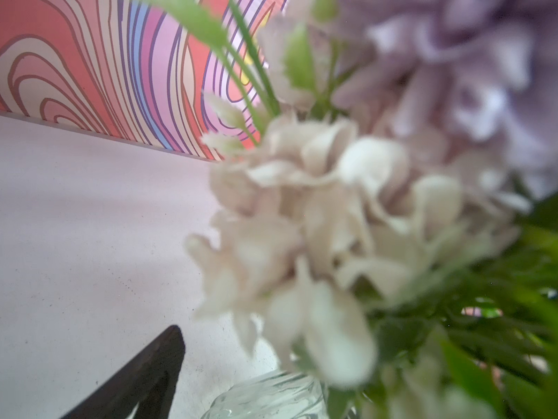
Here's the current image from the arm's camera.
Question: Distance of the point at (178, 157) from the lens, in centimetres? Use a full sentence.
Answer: In this image, the depth of the point at (178, 157) is roughly 51.6 cm.

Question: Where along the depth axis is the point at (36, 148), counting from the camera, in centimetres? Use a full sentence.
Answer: The point at (36, 148) lies at roughly 35.9 cm from the camera.

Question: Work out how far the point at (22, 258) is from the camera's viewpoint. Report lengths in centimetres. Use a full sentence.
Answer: Looking through the camera, the point at (22, 258) is about 26.7 cm away.

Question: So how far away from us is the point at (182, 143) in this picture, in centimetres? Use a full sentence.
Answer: The estimated depth of the point at (182, 143) from the camera is 55.0 cm.

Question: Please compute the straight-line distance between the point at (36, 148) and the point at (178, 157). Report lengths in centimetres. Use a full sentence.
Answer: The vector from the point at (36, 148) to the point at (178, 157) has a length of 20.6 cm.

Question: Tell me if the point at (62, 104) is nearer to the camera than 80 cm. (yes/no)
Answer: Yes

